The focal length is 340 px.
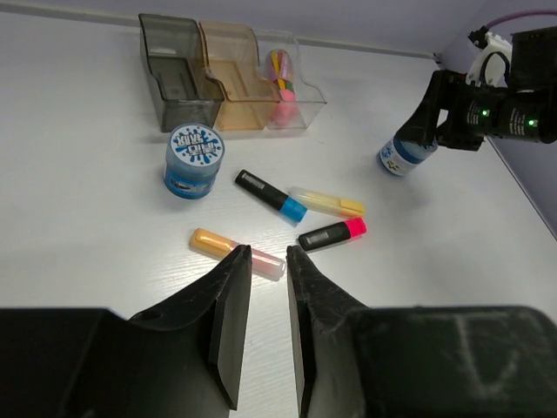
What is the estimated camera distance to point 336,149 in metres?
0.56

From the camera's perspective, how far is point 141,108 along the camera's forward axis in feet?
1.51

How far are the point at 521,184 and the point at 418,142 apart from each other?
40.1 centimetres

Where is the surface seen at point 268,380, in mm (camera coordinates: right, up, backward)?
(-13, -175, -357)

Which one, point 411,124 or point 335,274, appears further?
point 411,124

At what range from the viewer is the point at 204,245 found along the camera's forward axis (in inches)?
15.34

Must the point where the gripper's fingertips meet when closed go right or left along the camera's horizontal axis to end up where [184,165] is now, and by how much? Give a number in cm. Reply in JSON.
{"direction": "left", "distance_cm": 9.6}

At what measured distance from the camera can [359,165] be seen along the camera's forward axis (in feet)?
1.86

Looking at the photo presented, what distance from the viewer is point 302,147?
538 mm

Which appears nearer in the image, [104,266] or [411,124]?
[104,266]

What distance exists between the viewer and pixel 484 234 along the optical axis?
0.60m

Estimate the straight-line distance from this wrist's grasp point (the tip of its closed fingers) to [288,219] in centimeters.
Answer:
31.4

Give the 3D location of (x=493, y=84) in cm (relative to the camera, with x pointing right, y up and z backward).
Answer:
(27.6, 16.8, -43.9)

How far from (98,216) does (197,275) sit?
0.13 m

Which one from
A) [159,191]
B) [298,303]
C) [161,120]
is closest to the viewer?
[298,303]

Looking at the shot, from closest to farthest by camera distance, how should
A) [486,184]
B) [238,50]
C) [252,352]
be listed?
[252,352] < [238,50] < [486,184]

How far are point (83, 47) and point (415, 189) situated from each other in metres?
0.56

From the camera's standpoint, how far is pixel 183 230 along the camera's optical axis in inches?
15.79

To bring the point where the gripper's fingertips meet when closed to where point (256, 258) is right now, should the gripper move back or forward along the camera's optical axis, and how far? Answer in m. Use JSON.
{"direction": "forward", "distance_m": 0.253}

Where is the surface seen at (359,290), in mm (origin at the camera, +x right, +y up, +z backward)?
(105, -101, -451)

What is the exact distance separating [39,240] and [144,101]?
230mm

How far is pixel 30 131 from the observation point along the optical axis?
1.280 feet

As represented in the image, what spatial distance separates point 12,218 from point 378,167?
50.6 cm

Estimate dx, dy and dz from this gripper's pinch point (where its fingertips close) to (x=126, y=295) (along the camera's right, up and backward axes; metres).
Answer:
(-0.152, -0.067, -0.197)

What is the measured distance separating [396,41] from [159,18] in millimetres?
587

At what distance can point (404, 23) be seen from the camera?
2.517ft

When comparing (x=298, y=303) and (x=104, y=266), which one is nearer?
(x=298, y=303)
